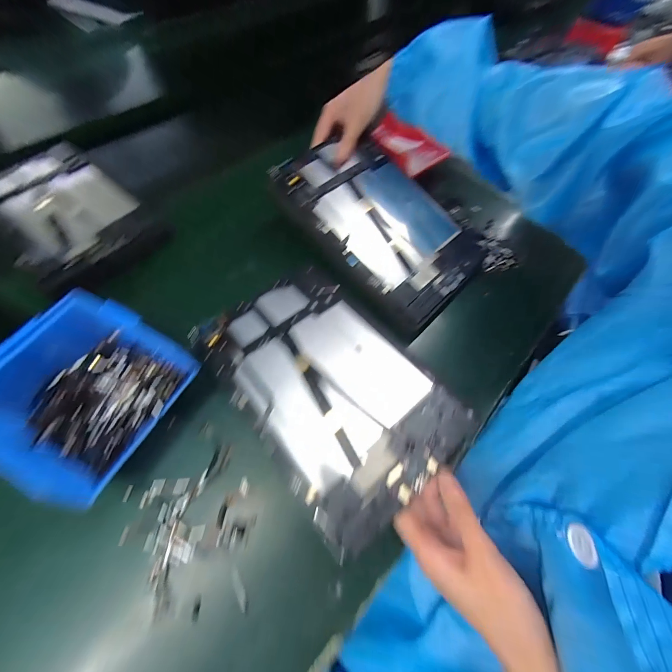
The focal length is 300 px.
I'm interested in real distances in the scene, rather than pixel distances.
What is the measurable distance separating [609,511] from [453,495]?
84mm

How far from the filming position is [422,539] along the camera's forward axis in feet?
0.709

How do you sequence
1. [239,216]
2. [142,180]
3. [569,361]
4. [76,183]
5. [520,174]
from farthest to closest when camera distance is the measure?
[142,180] → [76,183] → [239,216] → [520,174] → [569,361]

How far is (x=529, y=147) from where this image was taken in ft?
0.979

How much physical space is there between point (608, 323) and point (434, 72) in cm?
29.1

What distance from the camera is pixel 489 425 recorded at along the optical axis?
11.74 inches

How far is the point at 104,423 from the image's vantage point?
256 millimetres

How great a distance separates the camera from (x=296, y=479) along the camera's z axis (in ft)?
0.757

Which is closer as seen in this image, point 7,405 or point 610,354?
point 610,354

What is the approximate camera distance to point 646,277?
208 millimetres

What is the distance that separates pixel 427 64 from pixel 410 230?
16.1 centimetres

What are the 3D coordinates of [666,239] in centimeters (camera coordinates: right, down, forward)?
(21.9, -6.4, 20.1)

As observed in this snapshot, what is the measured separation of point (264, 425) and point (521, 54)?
2.919ft

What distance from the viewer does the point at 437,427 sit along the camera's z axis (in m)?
0.249

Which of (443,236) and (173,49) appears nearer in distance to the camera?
(443,236)

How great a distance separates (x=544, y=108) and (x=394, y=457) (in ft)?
1.133

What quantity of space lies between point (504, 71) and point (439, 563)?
0.425 metres

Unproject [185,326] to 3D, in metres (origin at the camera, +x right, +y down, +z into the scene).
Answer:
(-0.187, -0.012, 0.376)

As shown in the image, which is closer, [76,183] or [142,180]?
[76,183]

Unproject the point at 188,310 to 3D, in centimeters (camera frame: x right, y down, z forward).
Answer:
(-18.2, -3.2, 37.4)

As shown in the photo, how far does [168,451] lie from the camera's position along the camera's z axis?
0.267m

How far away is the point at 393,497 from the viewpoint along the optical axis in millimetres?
224

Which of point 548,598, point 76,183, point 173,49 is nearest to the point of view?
point 548,598
